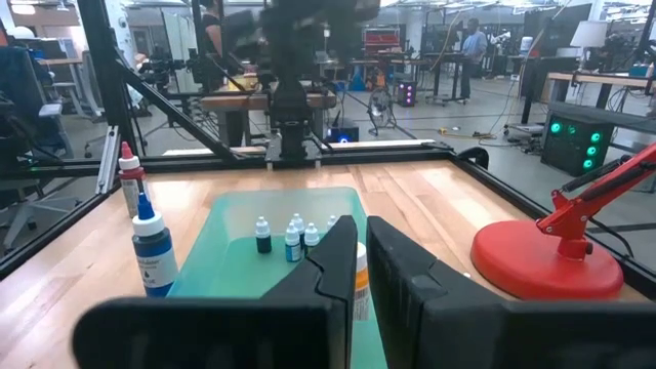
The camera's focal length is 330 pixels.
**Question:** Turning the image 90 degrees counterclockwise, in which half would the red lamp land, bottom or top?
**Answer:** Top.

**Question:** If the red lamp slid a bit leftward in the camera's view, would the room between it and the gripper become smaller or larger?
**Answer:** Smaller.

**Question:** After a horizontal flip of this photo, the tall blue bottle @ <151, 239> would be on which side of the gripper: left or right?
**Answer:** Right.

